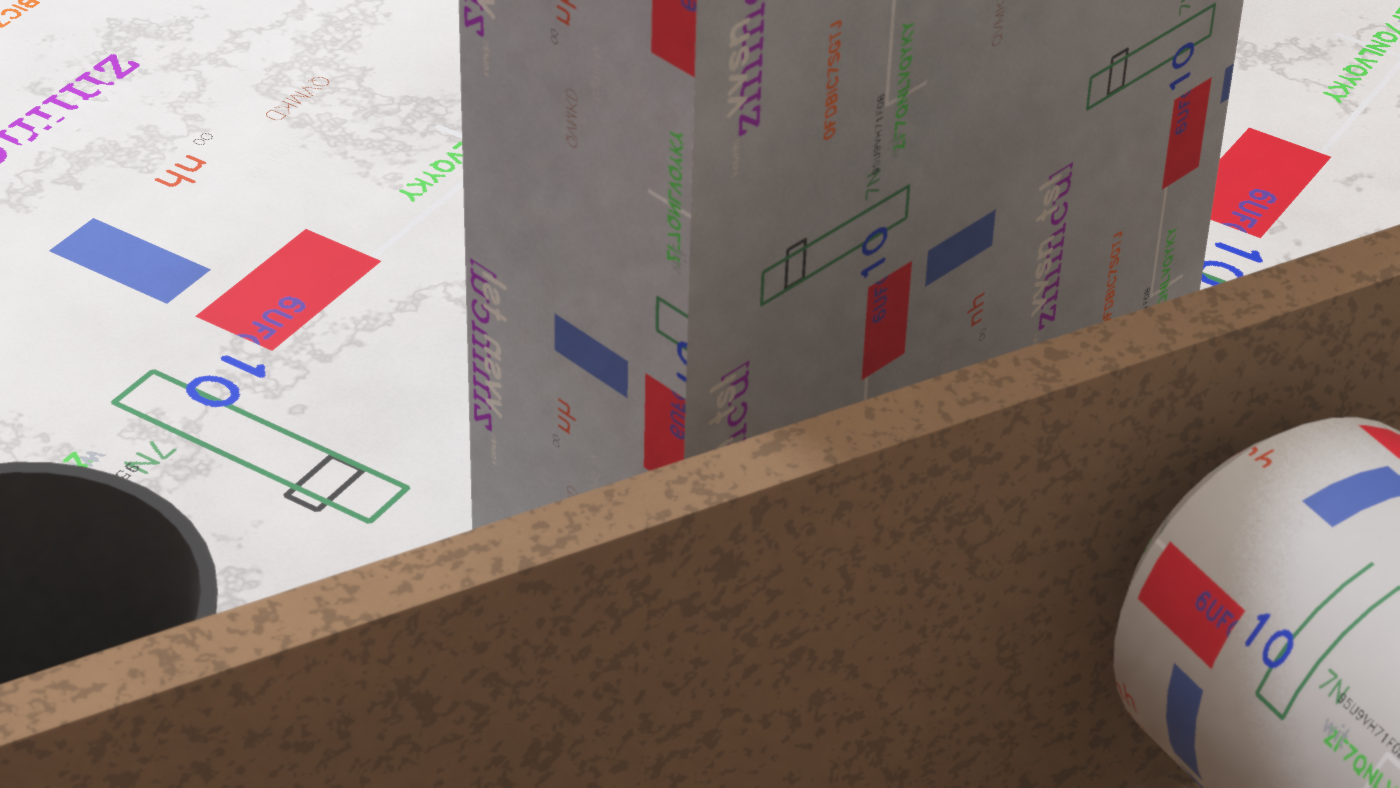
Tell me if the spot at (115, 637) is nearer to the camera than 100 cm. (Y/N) Y.
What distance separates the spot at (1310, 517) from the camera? 58.6 cm.
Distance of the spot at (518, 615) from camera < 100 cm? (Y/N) Y.
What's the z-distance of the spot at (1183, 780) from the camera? 68.2 cm.
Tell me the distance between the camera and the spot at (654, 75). 59.6 cm.
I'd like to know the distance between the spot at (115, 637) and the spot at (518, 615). 10.3 cm.
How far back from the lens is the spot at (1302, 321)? 61.7 cm.
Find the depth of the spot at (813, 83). 61.6 cm.
